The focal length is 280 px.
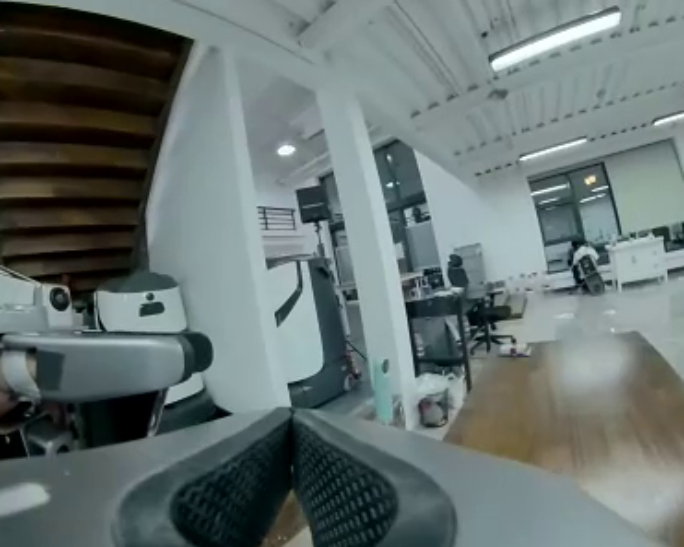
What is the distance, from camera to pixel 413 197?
6981 mm

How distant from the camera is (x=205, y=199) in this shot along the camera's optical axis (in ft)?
4.954

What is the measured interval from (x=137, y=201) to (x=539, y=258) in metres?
6.714

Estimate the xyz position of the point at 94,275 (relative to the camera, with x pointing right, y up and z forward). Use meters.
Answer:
(-2.210, -0.019, 1.932)

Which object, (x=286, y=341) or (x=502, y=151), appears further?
(x=502, y=151)

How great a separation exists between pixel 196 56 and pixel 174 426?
2475mm

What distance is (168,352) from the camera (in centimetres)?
10.7

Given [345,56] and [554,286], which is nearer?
[345,56]

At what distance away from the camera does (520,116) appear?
134.44 inches

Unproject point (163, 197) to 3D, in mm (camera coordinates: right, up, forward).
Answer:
(-1466, 639, 1975)

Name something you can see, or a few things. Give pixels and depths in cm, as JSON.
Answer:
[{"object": "mop", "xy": [382, 389], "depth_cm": 36.9}]

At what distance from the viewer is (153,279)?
150.7 centimetres

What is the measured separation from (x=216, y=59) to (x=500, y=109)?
346.8cm

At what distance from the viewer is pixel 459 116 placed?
10.708 feet

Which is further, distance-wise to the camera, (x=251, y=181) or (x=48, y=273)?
(x=48, y=273)

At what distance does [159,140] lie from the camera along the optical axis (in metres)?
1.619

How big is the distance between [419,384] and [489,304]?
74.82 inches

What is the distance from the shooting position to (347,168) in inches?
74.79
